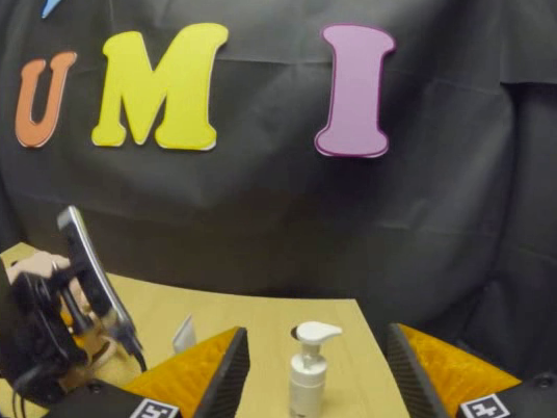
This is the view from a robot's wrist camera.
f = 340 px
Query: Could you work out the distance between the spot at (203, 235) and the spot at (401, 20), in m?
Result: approx 0.727 m
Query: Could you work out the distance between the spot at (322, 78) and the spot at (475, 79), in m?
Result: approx 0.420 m
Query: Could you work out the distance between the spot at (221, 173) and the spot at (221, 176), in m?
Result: approx 0.007 m
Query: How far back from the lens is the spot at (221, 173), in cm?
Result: Somewhere near 67.4 cm.
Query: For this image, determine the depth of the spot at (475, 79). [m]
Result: Roughly 0.674 m.
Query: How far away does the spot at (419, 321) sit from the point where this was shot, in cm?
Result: Estimated at 75.7 cm.
